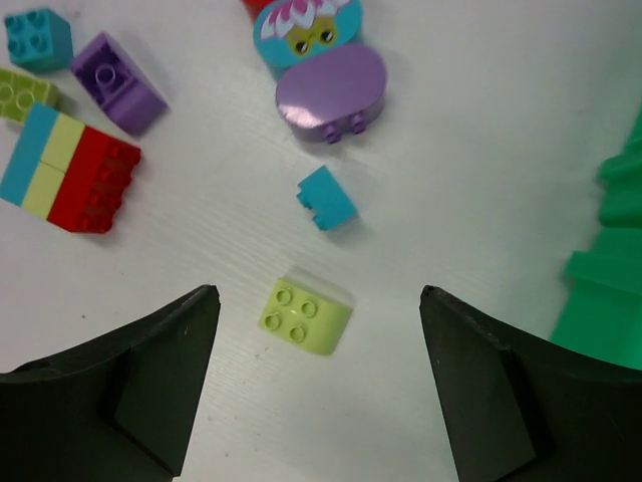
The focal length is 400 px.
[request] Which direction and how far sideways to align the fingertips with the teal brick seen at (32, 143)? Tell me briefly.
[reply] Best guess: 6.9 inches left.
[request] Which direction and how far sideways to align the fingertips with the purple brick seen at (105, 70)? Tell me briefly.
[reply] Best guess: 5.3 inches left.
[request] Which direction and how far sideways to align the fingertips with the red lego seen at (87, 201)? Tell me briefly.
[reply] Best guess: 5.5 inches left.
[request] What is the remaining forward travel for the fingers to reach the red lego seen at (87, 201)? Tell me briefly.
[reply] Looks like 3.5 inches.
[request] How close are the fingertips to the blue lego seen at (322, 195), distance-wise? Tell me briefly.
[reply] About 3.2 inches straight-line.
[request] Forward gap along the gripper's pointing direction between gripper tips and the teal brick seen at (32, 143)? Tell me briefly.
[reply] Still 4.6 inches.
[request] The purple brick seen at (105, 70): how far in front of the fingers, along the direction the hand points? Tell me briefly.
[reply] 6.2 inches or so.
